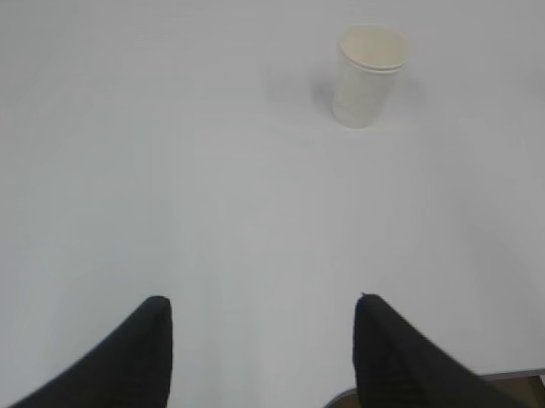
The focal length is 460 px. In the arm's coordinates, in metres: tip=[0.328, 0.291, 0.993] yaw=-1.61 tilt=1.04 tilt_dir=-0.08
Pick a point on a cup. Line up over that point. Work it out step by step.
Cup: pixel (369, 75)
Where the gripper would land: below the picture
Offset right in the picture ≈ 0.115 m
Offset up in the picture ≈ 0.332 m
Picture right, in the arm's axes = (cos(yaw), sin(yaw)) = (cos(-1.61), sin(-1.61)) = (-0.039, -0.999)
Picture up, in the arm's axes = (-sin(yaw), cos(yaw)) = (0.999, -0.039)
Move = offset right × picture right + offset up × picture up = 0.115 × (-0.039, -0.999) + 0.332 × (0.999, -0.039) = (0.327, -0.128) m
Goal = tip + move = (0.328, 0.291) + (0.327, -0.128) = (0.655, 0.163) m
Length of the move = √(0.327² + (-0.128)²) = 0.351 m
Lined up already (within 0.02 m)? 0.351 ≥ 0.02, so no
